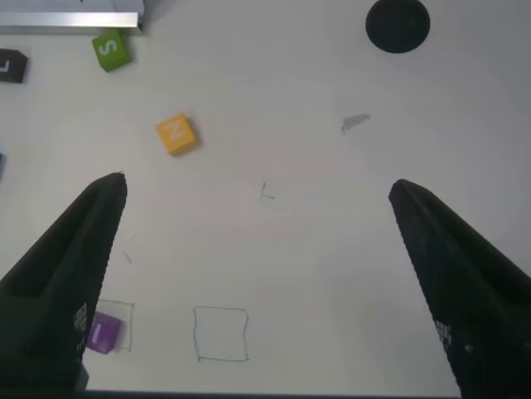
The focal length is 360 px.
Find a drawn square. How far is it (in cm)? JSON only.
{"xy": [221, 321], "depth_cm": 33.2}
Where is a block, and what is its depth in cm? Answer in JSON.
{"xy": [7, 62], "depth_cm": 36.0}
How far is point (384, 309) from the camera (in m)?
0.319
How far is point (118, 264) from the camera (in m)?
0.347
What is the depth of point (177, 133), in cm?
33.6
